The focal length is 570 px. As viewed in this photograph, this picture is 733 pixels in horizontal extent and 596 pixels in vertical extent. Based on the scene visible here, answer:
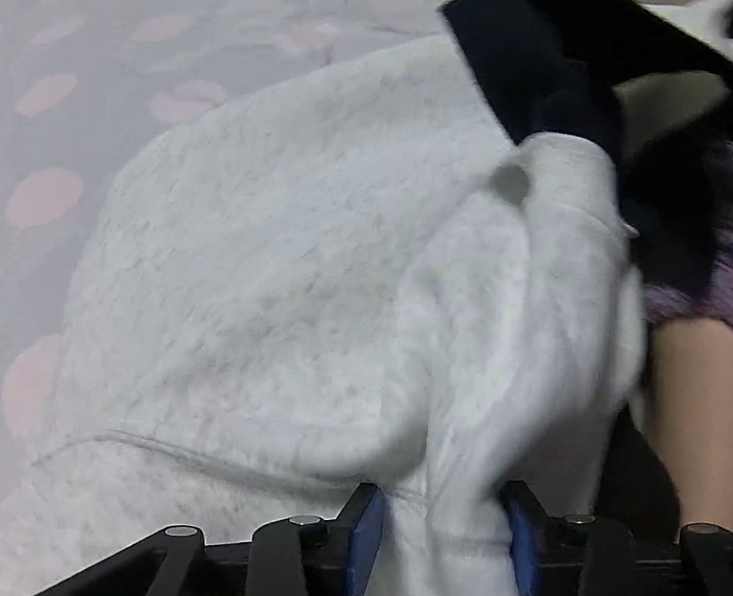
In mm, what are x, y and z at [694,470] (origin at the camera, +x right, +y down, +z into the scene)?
(147, 76, 214)

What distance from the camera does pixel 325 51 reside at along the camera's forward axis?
51.4 cm

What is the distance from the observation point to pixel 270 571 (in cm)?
8.3

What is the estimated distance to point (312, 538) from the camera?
10.2 centimetres

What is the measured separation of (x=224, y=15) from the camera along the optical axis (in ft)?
1.922

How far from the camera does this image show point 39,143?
17.44 inches

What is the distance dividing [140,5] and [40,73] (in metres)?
0.175

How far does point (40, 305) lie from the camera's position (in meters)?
0.326

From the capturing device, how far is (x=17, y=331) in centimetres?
31.5

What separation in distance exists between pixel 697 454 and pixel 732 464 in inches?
0.70

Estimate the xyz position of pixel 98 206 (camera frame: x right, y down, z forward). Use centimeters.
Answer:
(-19.9, -7.1, 38.2)

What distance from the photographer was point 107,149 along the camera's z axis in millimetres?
426

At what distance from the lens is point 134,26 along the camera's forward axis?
1.928 ft

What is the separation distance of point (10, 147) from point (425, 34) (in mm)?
423

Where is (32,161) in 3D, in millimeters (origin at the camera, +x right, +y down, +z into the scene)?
(-297, -126, 427)
